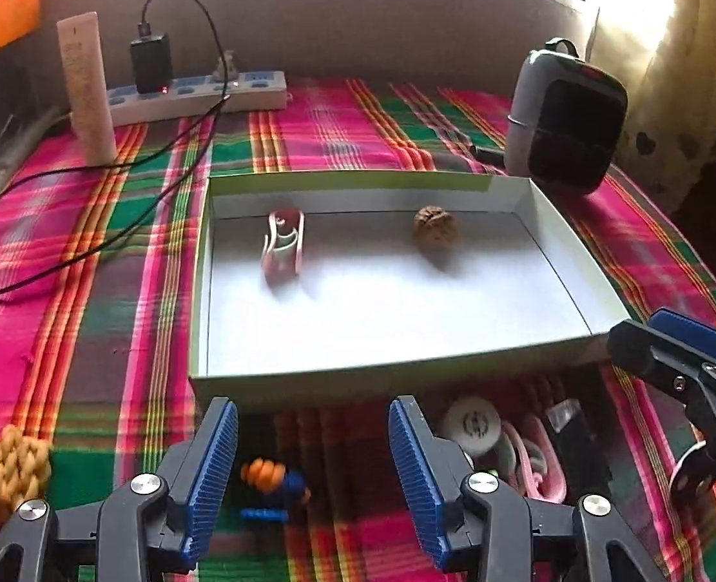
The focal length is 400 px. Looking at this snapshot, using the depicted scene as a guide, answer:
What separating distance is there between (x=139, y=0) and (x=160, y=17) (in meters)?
0.042

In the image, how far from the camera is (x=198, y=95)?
14.39 inches

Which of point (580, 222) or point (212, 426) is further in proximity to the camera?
point (580, 222)

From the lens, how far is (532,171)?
333mm

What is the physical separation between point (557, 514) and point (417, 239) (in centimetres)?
20.1

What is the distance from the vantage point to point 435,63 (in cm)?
56.1

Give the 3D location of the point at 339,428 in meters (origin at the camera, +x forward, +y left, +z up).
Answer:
(0.173, 0.008, -0.062)

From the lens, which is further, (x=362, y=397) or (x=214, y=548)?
(x=362, y=397)

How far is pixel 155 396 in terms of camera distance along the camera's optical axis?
16.9 cm

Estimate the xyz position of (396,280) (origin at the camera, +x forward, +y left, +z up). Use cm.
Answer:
(24.0, -2.4, 0.7)

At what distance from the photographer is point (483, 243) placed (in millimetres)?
276

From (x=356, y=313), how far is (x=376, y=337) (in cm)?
1.9

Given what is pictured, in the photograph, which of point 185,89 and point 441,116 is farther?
point 441,116

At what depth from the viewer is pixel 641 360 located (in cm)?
11.9

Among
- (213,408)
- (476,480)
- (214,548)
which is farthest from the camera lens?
(214,548)

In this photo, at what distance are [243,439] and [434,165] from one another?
0.923 feet

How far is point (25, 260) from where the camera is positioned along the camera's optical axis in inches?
8.27

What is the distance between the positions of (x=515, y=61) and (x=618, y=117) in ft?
1.256

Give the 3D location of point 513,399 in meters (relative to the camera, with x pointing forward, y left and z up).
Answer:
(0.194, -0.084, -0.056)

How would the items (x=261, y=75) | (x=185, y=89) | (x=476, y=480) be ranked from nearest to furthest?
(x=476, y=480)
(x=185, y=89)
(x=261, y=75)

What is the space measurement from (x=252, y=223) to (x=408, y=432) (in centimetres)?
19.7

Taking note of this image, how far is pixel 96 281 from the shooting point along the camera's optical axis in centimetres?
20.9

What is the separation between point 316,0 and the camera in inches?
17.83
